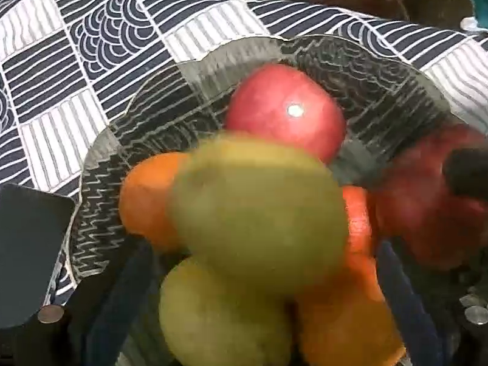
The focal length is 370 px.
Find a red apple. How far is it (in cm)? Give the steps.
Location: (280, 104)
Edges: (235, 90), (345, 127)
Apparent size = √((345 − 235)² + (127 − 90)²) = 116 px
True size ≈ 6.5 cm
Depth = focal length × true size ÷ apparent size = 370 × 6.5 ÷ 116 = 20.7 cm
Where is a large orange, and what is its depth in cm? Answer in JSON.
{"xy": [144, 189], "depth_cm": 18.5}
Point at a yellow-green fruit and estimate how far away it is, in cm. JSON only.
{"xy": [229, 335], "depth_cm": 14.5}
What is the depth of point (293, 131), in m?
0.194
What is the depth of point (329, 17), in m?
0.301
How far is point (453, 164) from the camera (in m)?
0.121
